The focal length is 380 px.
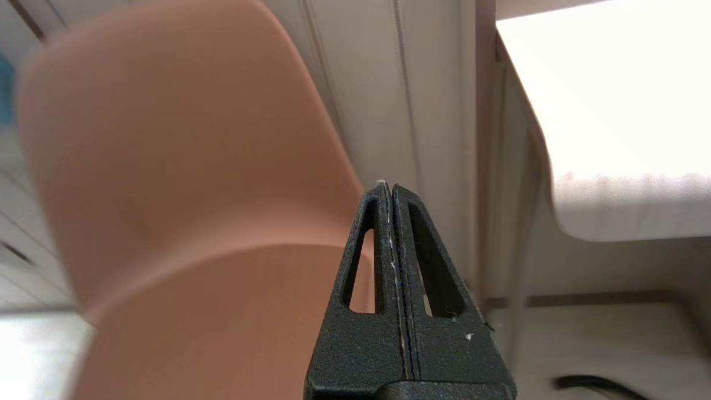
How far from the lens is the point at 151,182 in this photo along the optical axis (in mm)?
541

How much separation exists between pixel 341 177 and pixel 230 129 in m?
0.154

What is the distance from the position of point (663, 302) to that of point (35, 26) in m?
1.296

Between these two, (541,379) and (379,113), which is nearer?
(379,113)

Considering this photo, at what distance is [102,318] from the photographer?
57.6cm

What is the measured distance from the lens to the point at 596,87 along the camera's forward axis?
11.81 inches

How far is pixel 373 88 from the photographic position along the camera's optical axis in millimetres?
483

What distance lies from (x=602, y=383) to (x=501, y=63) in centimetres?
75.6

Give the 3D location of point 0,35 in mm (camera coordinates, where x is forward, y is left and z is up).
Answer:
(520, 476, 220)

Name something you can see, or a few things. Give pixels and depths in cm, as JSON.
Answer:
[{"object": "chair", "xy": [154, 169], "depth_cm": 53.0}]

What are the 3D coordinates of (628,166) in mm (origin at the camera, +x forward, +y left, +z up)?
(248, -177, 22)

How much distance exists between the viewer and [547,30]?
357mm

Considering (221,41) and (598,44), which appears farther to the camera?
(221,41)

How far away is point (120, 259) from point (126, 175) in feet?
0.441

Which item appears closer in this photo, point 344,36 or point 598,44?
point 598,44

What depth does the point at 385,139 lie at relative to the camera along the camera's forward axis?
54.9 centimetres

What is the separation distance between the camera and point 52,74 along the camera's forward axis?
467mm

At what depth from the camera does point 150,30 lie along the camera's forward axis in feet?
1.453
